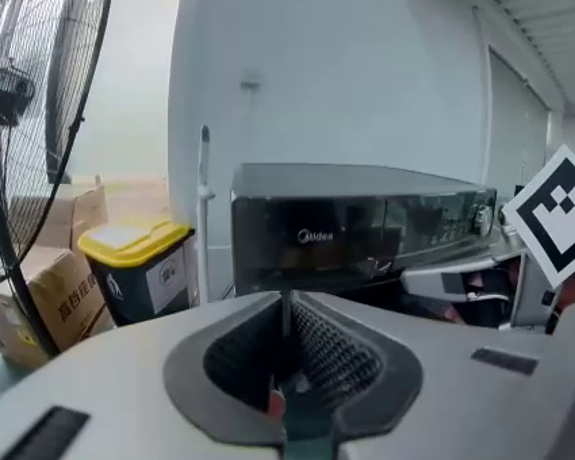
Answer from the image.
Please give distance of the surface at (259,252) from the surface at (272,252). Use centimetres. 1.8 centimetres
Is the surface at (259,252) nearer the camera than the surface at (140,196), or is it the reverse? the surface at (259,252)
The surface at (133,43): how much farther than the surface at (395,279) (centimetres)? 44.1 centimetres
